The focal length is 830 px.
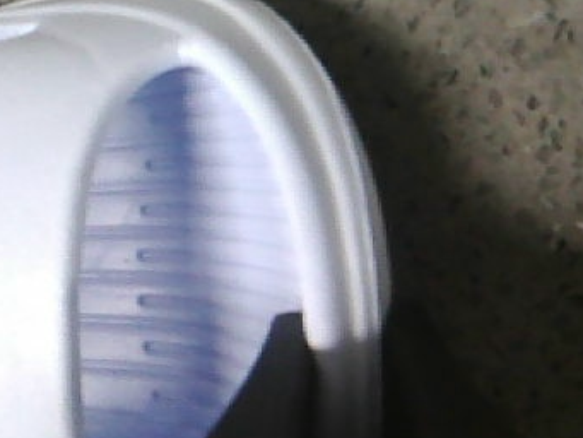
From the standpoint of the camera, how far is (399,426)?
0.276ft

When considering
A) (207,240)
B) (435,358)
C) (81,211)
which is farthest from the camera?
(207,240)

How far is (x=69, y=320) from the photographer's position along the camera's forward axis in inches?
4.88

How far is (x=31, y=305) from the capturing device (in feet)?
0.41

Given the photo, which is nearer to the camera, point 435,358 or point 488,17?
point 435,358

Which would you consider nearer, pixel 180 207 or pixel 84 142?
pixel 84 142

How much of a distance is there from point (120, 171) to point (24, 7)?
0.04m

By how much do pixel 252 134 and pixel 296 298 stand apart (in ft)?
0.09

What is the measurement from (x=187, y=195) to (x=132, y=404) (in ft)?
0.12

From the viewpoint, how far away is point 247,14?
13.0 centimetres

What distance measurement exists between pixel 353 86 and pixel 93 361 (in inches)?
2.65

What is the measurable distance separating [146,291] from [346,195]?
0.06 meters

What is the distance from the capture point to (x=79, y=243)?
0.410 ft

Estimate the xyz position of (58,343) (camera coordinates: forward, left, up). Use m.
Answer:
(0.124, 0.033, -0.017)

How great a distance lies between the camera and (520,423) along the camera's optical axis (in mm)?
133

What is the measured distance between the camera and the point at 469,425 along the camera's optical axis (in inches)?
3.29

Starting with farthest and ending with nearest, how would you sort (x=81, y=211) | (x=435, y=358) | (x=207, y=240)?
1. (x=207, y=240)
2. (x=81, y=211)
3. (x=435, y=358)

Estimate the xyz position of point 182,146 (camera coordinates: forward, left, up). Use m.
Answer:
(0.146, 0.019, 0.013)

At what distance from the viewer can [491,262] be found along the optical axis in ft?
0.44

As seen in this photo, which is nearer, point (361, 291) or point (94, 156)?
point (361, 291)

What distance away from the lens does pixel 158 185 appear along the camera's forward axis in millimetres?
150

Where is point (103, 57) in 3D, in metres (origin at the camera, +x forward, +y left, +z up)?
(0.133, 0.030, 0.025)

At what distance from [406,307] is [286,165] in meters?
0.03
